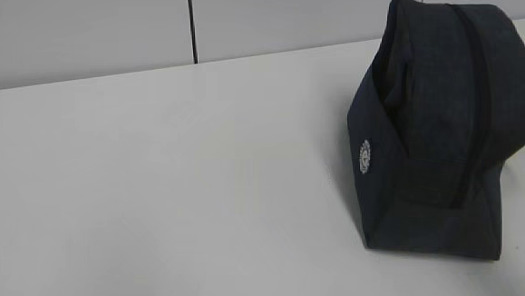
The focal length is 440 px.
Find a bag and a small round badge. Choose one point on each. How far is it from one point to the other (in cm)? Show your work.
Bag: at (437, 113), depth ≈ 30.3 cm
Small round badge: at (364, 149), depth ≈ 38.6 cm
Difference across the image ≈ 3.7 cm
Depth difference = 38.6 - 30.3 = 8.3 cm
Total distance = sqrt(difference across the image^2 + depth difference^2) = sqrt(3.7^2 + 8.3^2) = 9.1 cm
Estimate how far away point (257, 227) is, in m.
0.401
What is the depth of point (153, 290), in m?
0.362
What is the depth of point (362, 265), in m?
0.372
